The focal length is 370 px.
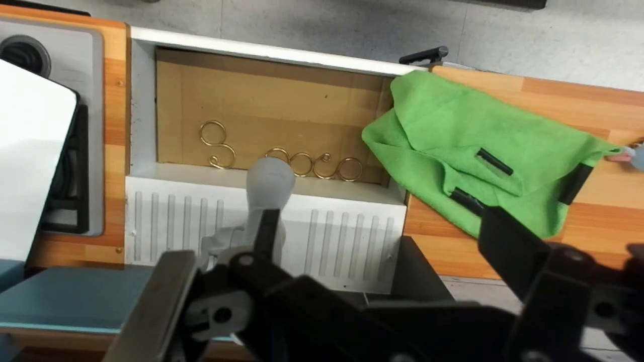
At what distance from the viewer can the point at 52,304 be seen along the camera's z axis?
0.322 metres

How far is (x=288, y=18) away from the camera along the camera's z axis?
0.913m

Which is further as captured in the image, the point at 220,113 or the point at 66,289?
the point at 220,113

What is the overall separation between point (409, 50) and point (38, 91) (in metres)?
0.819

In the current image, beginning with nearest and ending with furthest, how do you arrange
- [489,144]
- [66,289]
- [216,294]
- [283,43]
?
[216,294], [66,289], [489,144], [283,43]

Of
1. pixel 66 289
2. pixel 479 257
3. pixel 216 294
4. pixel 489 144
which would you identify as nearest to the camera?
pixel 216 294

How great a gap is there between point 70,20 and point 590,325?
46.7 cm

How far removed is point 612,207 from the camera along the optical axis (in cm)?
43.2

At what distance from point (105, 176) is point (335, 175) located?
0.294 m

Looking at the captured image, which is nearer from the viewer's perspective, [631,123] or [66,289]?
[66,289]

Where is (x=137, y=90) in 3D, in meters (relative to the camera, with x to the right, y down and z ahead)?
(-0.212, -0.105, 0.423)

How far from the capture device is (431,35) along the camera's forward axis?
0.946 meters

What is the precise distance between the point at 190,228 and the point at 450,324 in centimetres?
39.7

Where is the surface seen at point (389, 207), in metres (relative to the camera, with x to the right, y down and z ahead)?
(0.082, 0.031, 0.450)

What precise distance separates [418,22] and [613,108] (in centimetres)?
62.4

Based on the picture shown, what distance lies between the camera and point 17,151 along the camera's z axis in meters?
0.352

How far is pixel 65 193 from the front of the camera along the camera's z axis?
1.264 ft

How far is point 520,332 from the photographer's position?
0.077 metres

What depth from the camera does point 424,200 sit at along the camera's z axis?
0.437 m

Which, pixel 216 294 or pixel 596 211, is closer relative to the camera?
pixel 216 294

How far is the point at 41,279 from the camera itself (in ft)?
1.173

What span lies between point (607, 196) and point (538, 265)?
400 mm

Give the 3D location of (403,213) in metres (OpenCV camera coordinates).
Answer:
(0.099, 0.039, 0.453)
